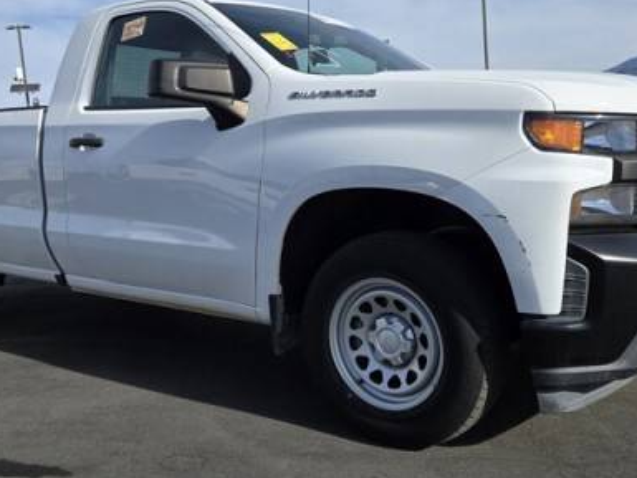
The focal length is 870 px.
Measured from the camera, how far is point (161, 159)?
4301 millimetres

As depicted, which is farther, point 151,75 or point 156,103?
point 156,103

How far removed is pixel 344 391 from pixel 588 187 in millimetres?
1336

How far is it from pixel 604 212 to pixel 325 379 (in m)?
1.38

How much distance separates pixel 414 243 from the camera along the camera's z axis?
3.45 meters

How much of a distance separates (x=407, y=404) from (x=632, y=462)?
35.7 inches

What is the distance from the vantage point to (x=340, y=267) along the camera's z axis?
12.0 ft

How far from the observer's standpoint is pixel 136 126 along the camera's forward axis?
4419 mm

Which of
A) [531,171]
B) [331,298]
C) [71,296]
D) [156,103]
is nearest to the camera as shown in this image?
[531,171]

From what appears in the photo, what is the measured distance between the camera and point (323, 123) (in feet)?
12.1

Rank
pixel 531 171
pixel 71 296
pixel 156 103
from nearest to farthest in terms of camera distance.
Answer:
pixel 531 171 → pixel 156 103 → pixel 71 296

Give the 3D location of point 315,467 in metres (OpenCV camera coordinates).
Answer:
(-0.01, 0.91, 3.47)

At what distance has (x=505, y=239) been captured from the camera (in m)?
3.17

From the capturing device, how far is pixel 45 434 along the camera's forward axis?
13.0 feet

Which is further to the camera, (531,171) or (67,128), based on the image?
(67,128)

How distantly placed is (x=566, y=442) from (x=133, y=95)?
9.13 feet

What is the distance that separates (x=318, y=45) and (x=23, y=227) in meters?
2.10

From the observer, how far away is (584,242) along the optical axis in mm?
3126

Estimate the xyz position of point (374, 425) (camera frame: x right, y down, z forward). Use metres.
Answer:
(0.23, 0.78, 3.63)

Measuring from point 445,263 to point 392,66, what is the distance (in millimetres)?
1772

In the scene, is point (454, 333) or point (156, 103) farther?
point (156, 103)

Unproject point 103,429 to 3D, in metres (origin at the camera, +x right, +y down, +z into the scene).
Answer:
(-0.99, 0.88, 4.00)

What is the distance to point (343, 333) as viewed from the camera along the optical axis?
3737 millimetres
